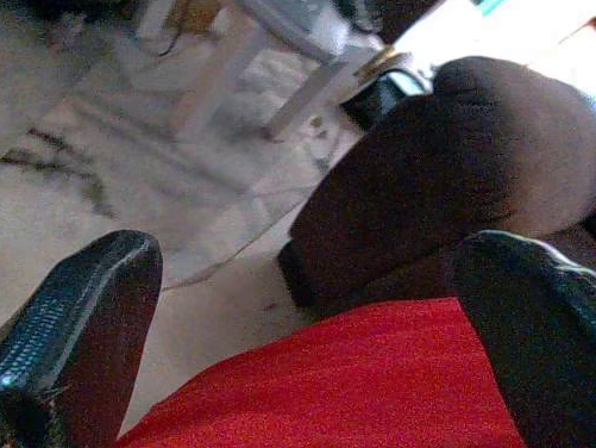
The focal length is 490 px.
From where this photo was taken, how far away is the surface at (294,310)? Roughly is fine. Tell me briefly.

The camera is 100 cm from the surface at (294,310).

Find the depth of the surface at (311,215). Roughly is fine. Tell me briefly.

Roughly 90 cm.

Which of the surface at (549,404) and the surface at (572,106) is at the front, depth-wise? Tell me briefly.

The surface at (549,404) is closer.

